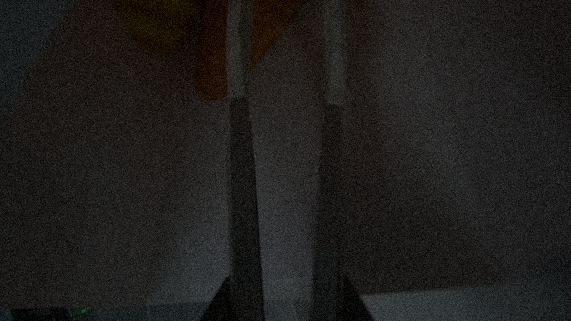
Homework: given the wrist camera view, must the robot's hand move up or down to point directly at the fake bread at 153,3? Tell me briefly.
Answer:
Up in the wrist-cam view.
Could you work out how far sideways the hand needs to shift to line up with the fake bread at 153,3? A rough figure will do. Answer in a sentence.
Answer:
I'd say 8 cm left.
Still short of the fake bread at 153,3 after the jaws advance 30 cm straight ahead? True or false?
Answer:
False.
